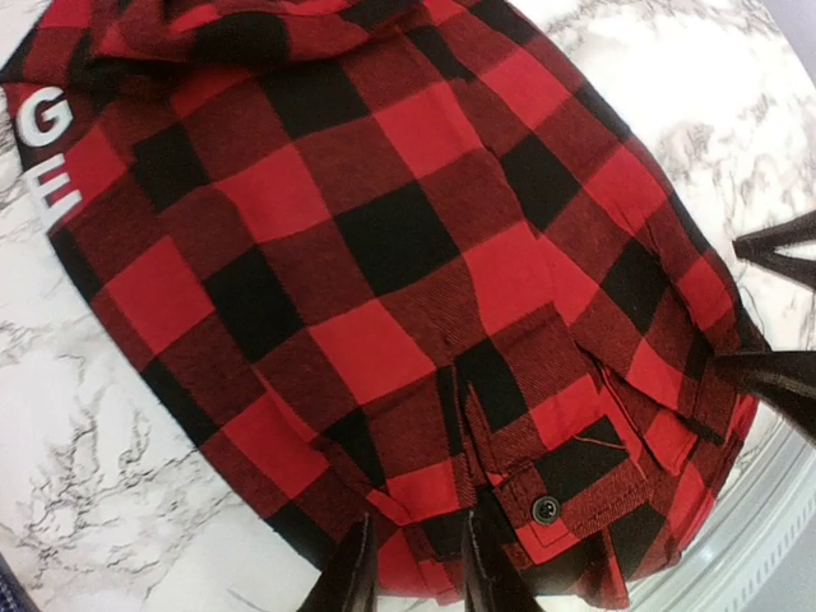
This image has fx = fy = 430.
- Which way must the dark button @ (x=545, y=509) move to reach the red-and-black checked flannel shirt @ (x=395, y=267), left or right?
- left
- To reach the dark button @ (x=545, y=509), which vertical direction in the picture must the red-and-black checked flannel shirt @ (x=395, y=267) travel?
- down
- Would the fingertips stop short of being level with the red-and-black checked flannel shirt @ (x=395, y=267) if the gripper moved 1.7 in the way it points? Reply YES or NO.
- YES
